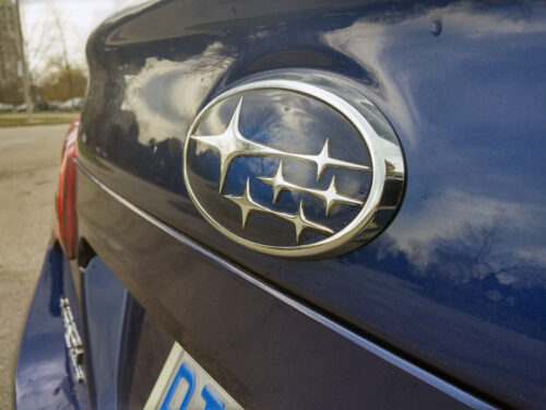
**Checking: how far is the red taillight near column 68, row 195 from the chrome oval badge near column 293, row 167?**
42.3 cm

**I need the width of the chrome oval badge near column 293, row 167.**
13.7 cm

